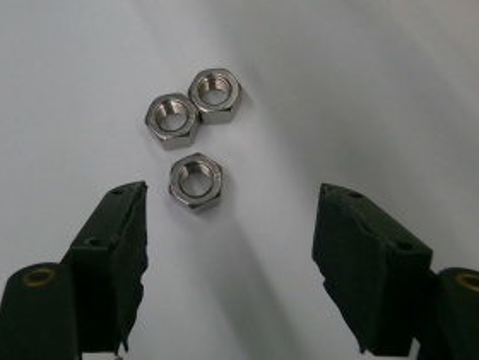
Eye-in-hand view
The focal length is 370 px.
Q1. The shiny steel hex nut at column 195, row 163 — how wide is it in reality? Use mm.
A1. 21

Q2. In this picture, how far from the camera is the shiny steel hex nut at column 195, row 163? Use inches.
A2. 6.2

